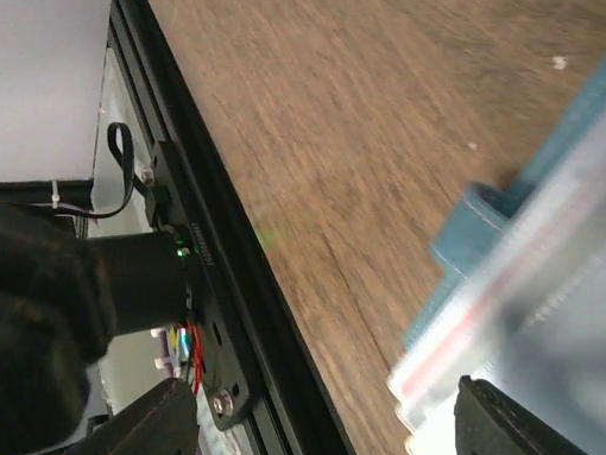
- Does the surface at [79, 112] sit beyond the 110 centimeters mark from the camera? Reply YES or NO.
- NO.
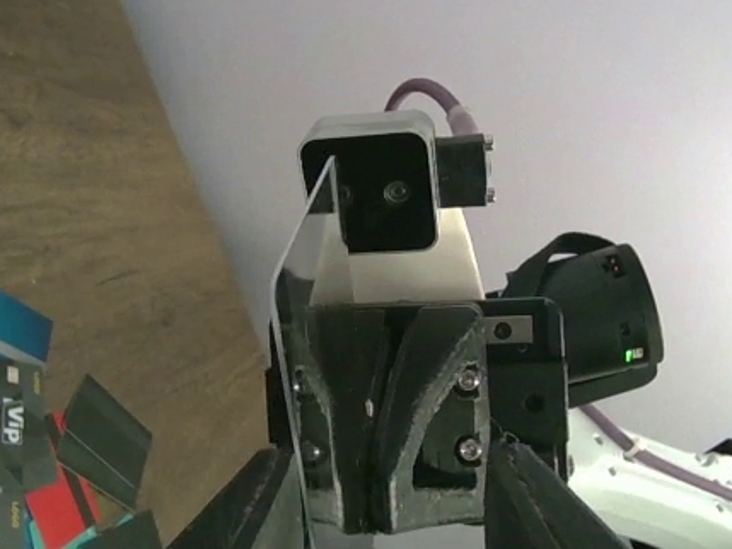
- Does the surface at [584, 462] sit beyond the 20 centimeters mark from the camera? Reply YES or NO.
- YES.
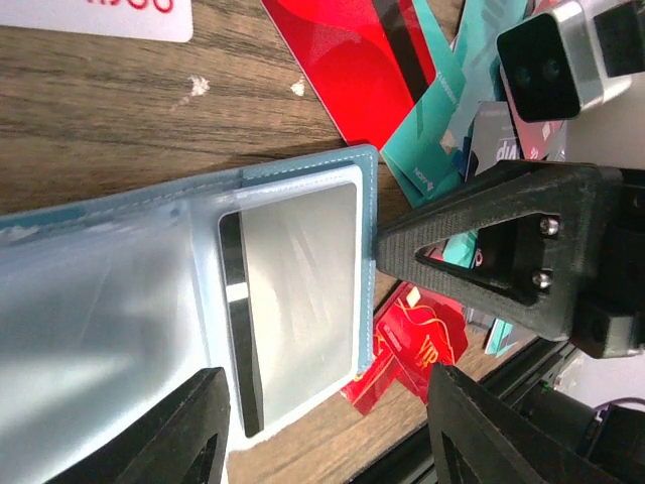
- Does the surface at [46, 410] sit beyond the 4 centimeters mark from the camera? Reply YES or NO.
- YES.
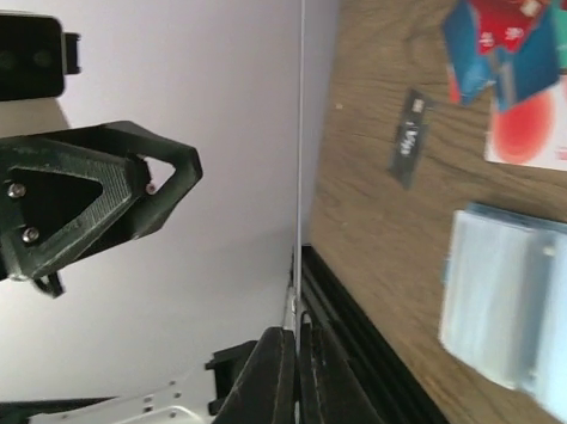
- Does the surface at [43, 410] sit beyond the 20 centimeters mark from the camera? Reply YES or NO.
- YES.
